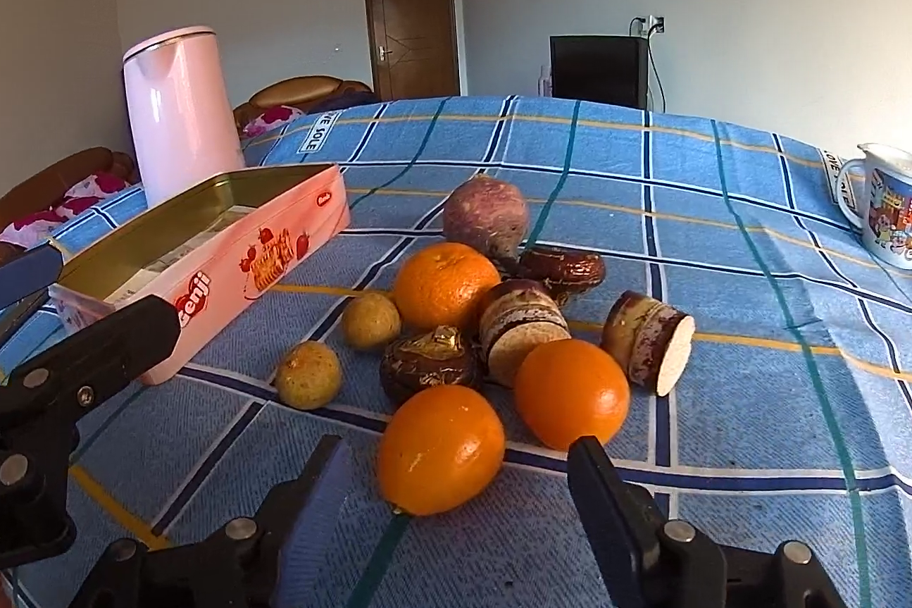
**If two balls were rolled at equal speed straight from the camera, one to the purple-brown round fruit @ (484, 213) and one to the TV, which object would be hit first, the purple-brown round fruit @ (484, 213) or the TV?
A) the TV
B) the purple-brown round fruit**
B) the purple-brown round fruit

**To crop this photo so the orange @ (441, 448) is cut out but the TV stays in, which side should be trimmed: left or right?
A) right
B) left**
B) left

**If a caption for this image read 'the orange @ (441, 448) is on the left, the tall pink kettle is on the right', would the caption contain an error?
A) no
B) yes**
B) yes

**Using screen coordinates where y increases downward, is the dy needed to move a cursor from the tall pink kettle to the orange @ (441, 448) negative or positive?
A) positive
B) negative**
A) positive

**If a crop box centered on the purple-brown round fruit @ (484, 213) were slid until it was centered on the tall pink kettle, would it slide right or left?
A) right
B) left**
B) left

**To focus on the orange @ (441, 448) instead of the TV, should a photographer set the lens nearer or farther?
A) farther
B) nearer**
B) nearer

